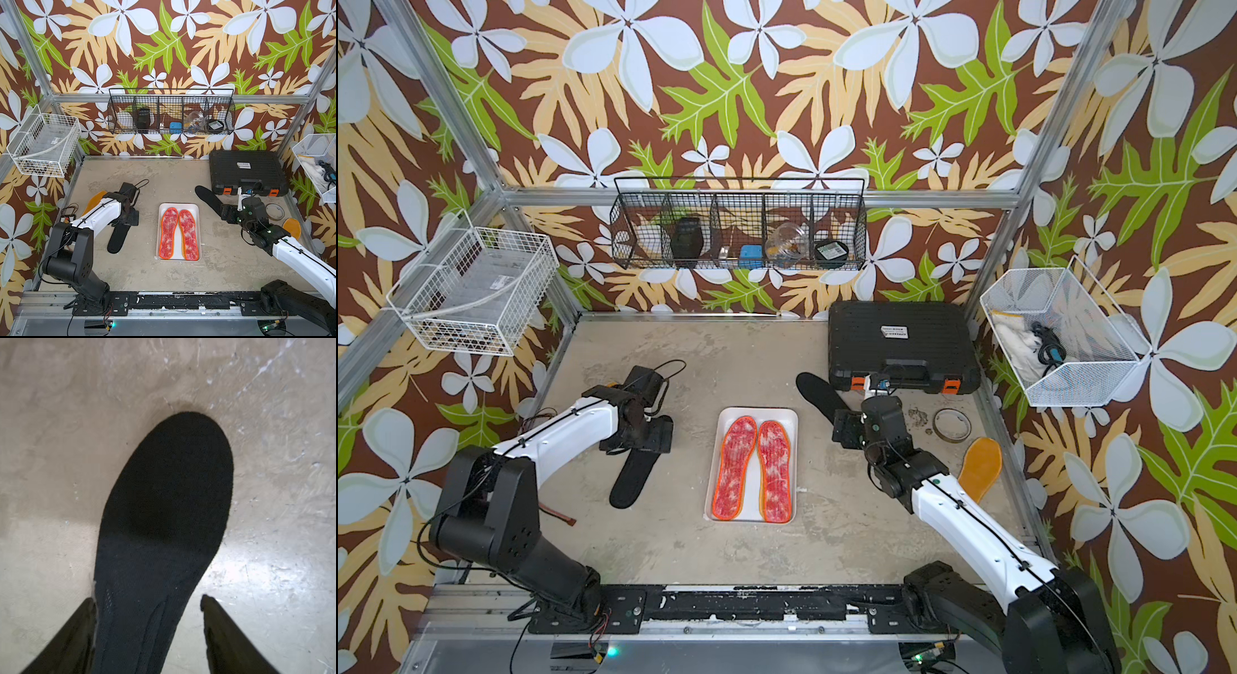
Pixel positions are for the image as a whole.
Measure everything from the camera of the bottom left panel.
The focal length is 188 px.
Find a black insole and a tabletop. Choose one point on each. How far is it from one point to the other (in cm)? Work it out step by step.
Black insole: pixel (167, 489), depth ≈ 12.2 cm
Tabletop: pixel (292, 483), depth ≈ 11.4 cm
Offset across the image ≈ 7.5 cm
Depth offset = 12.2 - 11.4 = 0.8 cm
Total distance = sqrt(offset across the image^2 + depth offset^2) = sqrt(7.5^2 + 0.8^2) = 7.5 cm
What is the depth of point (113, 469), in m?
0.129
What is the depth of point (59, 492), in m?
0.139
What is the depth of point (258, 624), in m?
0.138
